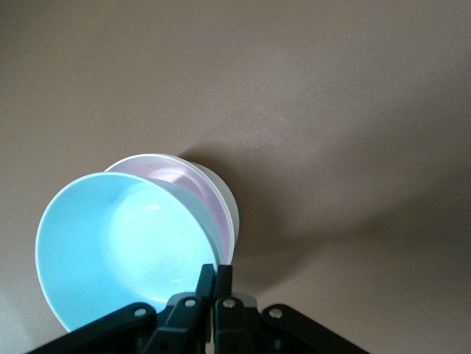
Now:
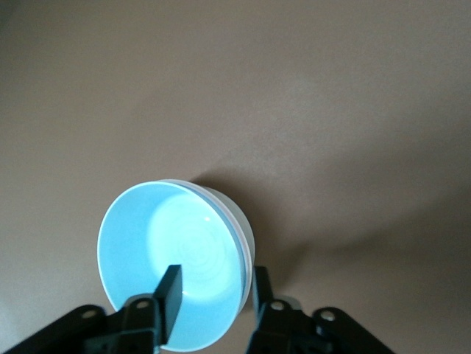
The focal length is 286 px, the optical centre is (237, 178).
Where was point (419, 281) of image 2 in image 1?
[392, 241]
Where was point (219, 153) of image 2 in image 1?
[202, 129]
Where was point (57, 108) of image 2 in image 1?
[42, 92]
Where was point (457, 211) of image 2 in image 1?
[425, 173]
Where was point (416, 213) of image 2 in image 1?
[389, 177]
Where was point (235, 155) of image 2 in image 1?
[217, 131]
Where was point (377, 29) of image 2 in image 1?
[348, 0]
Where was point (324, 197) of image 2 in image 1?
[302, 166]
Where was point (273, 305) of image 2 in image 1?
on the gripper
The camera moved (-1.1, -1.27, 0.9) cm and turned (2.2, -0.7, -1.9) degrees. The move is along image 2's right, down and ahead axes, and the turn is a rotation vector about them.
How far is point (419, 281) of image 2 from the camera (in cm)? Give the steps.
In image 1: (392, 241)
Lens distortion: small
Without the rotation = (392, 241) rotated by (-2.2, 0.7, 1.9) degrees = (396, 258)
Parallax in x = 396 − 419 = -23 px
Pixels from centre = 396 − 237 = 159 px
Depth = (focal length × move right − pixels from centre × move ahead) ÷ parallax = (286 × (-1.1) − 159 × 0.9) ÷ (-23) = (-314.6 − 143.1) ÷ (-23) = -457.7 ÷ (-23) = 19.9 cm
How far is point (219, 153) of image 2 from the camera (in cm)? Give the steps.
In image 1: (202, 129)
Lens distortion: small
Without the rotation = (202, 129) rotated by (-2.2, 0.7, 1.9) degrees = (207, 139)
Parallax in y = 139 − 153 = -14 px
Pixels from centre = 139 − 178 = -39 px
Depth = (focal length × move down − pixels from centre × move ahead) ÷ parallax = (286 × (-1.27) − (-39) × 0.9) ÷ (-14) = (-363.22 − (-35.1)) ÷ (-14) = -328.12 ÷ (-14) = 23.4 cm
